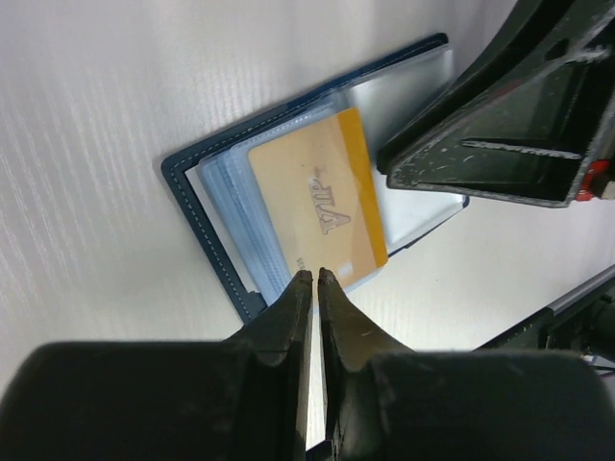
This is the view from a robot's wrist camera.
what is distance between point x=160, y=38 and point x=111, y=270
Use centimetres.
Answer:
8.7cm
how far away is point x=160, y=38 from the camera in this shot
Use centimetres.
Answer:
13.1cm
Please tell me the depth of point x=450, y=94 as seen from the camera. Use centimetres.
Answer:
17.2cm
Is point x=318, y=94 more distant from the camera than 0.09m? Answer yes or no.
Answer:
yes
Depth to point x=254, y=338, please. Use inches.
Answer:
3.2in
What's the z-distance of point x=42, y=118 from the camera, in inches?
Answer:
4.7in
